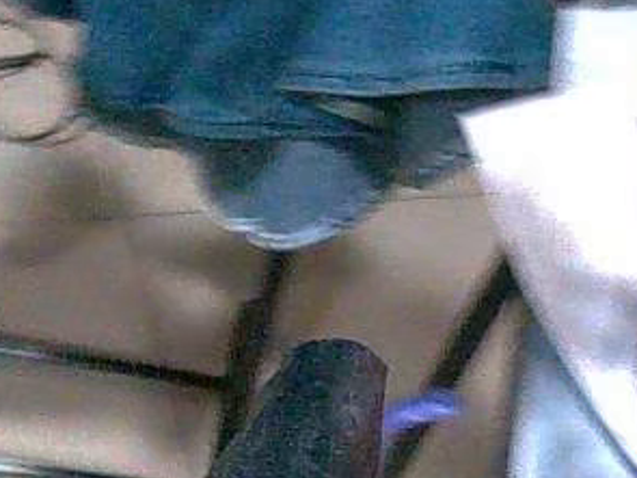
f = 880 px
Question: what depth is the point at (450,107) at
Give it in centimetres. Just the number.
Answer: 40.5

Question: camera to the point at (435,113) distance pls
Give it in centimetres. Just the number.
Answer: 41.3

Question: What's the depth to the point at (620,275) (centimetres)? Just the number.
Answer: 24.7

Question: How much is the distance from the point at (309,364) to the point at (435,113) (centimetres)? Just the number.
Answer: 33.2

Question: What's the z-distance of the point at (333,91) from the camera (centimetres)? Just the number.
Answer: 38.4

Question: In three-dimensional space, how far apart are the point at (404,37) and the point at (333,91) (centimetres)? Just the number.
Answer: 4.0

